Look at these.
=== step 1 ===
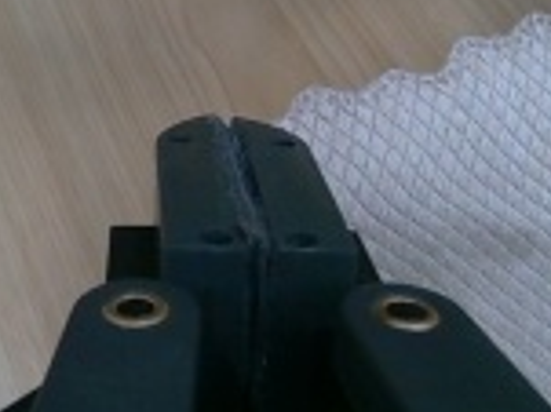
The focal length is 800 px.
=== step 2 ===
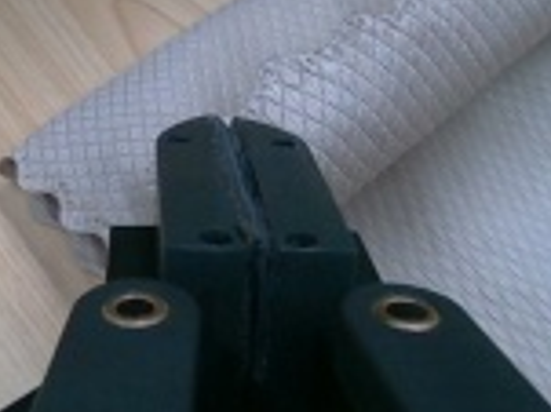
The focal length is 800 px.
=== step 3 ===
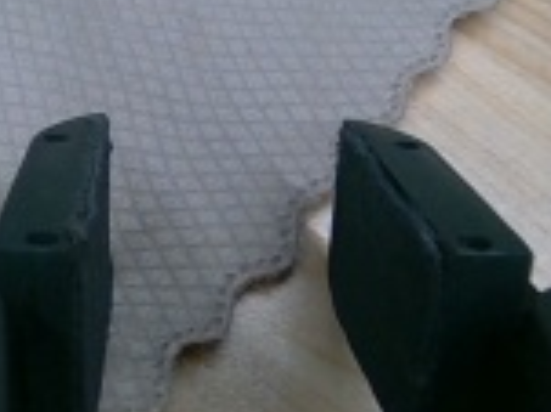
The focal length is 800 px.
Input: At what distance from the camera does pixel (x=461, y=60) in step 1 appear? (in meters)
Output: 0.177 m
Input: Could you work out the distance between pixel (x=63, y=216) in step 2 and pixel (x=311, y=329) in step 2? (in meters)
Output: 0.075 m
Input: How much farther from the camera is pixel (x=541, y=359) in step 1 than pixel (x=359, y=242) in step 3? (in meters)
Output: 0.054 m
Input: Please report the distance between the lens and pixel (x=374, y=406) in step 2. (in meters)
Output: 0.067 m
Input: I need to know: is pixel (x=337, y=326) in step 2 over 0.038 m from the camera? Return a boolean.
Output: true
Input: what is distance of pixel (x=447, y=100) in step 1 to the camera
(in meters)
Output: 0.171 m
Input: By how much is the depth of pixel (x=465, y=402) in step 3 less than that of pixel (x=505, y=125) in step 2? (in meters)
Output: 0.100 m
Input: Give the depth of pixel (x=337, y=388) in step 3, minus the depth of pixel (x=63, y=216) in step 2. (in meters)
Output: -0.035 m
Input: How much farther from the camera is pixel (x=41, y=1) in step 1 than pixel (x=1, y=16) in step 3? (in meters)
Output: 0.050 m
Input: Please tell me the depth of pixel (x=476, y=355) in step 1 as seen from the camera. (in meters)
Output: 0.071 m
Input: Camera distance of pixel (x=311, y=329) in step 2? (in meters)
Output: 0.081 m
